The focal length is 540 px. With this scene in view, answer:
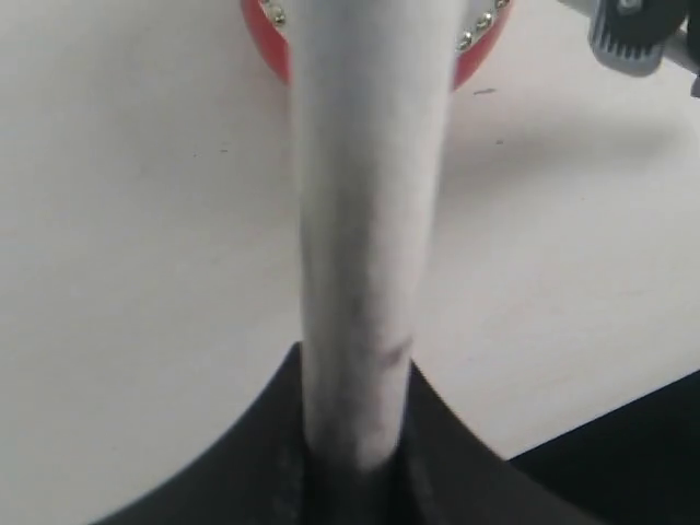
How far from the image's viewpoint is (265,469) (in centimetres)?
6.9

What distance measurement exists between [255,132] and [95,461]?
0.226 m

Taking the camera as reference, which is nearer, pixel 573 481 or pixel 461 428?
pixel 461 428

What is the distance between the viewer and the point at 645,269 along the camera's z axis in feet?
1.116

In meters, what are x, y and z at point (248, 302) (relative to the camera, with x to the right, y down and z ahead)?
(-0.062, 0.040, 0.336)

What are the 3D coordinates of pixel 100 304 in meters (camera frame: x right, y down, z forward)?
(-0.153, 0.041, 0.334)

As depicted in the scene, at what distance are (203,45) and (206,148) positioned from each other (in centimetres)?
6.2

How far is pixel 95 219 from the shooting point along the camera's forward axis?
332 millimetres

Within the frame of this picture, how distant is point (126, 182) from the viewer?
1.089 ft

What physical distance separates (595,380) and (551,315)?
0.049 metres

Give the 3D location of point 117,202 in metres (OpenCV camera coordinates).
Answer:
(-0.141, -0.022, 0.332)

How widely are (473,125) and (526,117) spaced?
0.033 meters

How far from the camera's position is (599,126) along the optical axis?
1.104ft

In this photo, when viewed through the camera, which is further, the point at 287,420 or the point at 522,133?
the point at 522,133

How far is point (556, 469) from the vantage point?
1.129 feet

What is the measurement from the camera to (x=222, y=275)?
33.5cm

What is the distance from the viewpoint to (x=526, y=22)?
33.3cm

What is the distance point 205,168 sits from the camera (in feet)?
1.092

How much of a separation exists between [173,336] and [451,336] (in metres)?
0.173

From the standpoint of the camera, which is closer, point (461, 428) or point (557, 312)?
point (461, 428)

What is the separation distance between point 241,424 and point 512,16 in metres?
0.322
